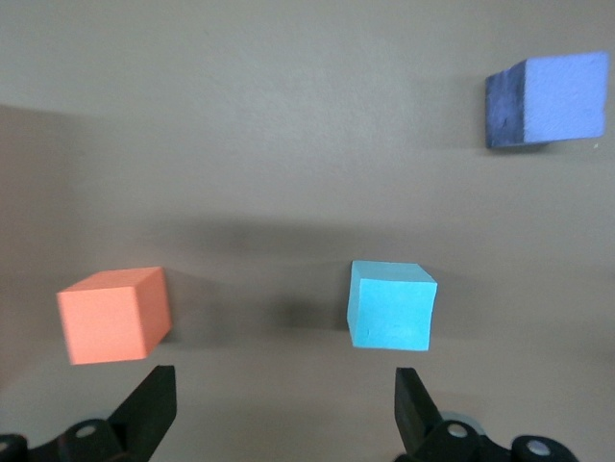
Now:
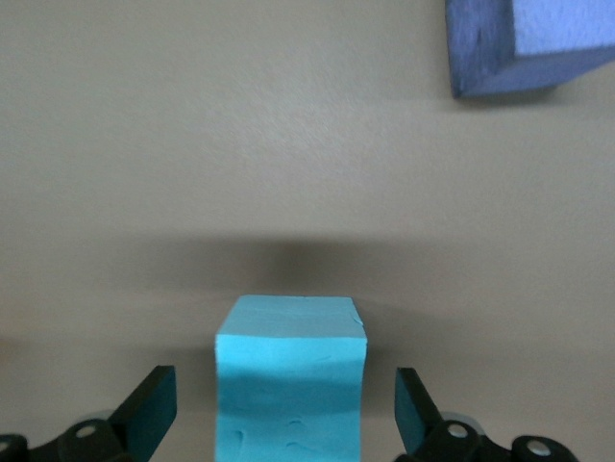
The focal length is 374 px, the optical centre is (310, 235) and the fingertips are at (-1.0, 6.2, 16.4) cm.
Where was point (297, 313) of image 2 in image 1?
[392, 270]
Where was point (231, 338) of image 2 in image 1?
[366, 280]
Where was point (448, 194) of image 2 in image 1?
[480, 205]
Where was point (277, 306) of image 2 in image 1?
[377, 267]
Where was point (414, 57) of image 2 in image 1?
[464, 122]
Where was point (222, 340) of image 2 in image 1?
[362, 281]
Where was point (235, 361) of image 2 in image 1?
[368, 292]
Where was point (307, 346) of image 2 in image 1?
[405, 286]
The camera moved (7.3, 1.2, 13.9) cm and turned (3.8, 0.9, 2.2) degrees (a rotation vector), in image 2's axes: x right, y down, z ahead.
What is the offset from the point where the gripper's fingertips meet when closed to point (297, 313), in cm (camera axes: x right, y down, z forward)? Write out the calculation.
In image 1: (392, 270)
Lens distortion: small
Corrected for the turn = (392, 270) rotated by (-3.8, -0.9, -2.2) degrees = (388, 292)
Disparity in x = 388 - 297 = 91 px
Pixels from centre = 388 - 310 = 78 px
Depth = (focal length · move right - pixels from centre · move ahead) / disparity = (374 · 7.3 - 78 · 13.9) / 91 = (2730.2 - 1084.2) / 91 = 1646 / 91 = 18.1 cm
Right of the camera = (x - centre x) · depth / focal length = (297 - 310) · 18.1 / 374 = -0.6 cm
Down from the camera = (y - centre y) · depth / focal length = (313 - 235) · 18.1 / 374 = 3.8 cm
From the fingertips = (right, down, depth) - fingertips = (-0.6, 3.8, 18.1) - (-1.0, 6.2, 16.4) = (0.4, -2.4, 1.7) cm
Between the fingers? no
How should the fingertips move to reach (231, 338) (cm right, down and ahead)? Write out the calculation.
In image 1: (366, 280)
Lens distortion: small
Corrected for the turn = (366, 280) rotated by (-3.8, -0.9, -2.2) degrees = (363, 303)
Disparity in x = 363 - 231 = 132 px
Pixels from centre = 363 - 310 = 53 px
Depth = (focal length · move right - pixels from centre · move ahead) / disparity = (374 · 7.3 - 53 · 13.9) / 132 = (2730.2 - 736.7) / 132 = 1993.5 / 132 = 15.1 cm
Right of the camera = (x - centre x) · depth / focal length = (231 - 310) · 15.1 / 374 = -3.2 cm
Down from the camera = (y - centre y) · depth / focal length = (338 - 235) · 15.1 / 374 = 4.2 cm
From the fingertips = (right, down, depth) - fingertips = (-3.2, 4.2, 15.1) - (-1.0, 6.2, 16.4) = (-2.2, -2.0, -1.3) cm
Between the fingers? no
